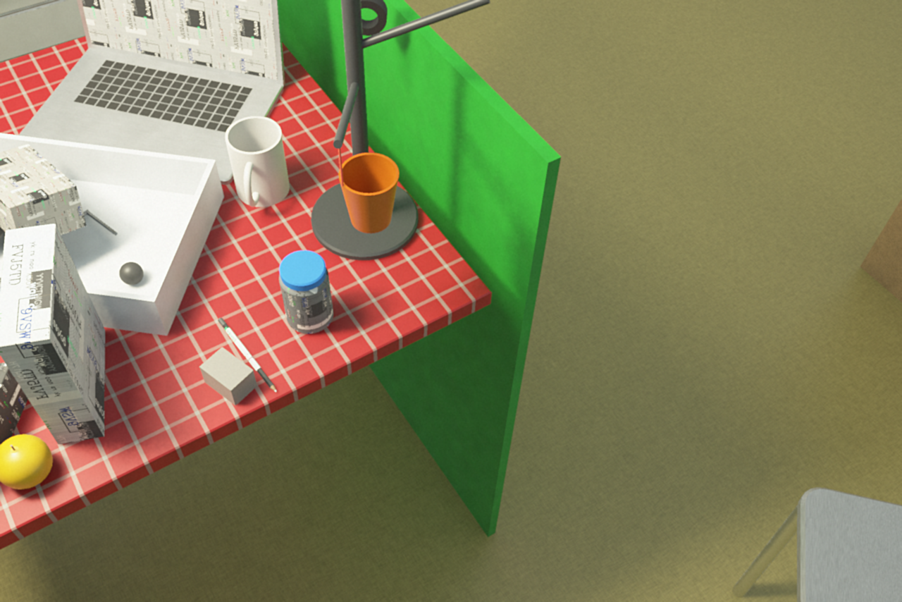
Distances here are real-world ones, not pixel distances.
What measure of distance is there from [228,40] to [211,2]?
0.215 ft

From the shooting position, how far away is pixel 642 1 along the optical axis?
10.698 ft

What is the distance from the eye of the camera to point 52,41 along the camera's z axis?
2968 mm

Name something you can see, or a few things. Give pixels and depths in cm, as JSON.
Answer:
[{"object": "cup", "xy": [369, 180], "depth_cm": 109.8}, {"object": "hex key", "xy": [100, 222], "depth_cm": 131.0}]

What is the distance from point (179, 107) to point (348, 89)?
0.450 metres

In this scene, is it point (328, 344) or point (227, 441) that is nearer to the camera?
point (328, 344)

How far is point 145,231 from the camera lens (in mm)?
1309

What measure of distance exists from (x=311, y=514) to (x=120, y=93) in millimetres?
1012

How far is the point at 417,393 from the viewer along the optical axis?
2003mm

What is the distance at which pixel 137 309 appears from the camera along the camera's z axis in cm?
116.2

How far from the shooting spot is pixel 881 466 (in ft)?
7.034

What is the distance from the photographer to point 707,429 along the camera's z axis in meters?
2.190

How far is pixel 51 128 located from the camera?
1.421m

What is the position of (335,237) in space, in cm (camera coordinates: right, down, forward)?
(-16.6, -9.1, 129.8)

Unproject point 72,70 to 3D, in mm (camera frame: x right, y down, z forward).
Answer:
(-633, -384, 1507)

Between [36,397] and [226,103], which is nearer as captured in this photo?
[36,397]

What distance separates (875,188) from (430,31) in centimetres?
196.1
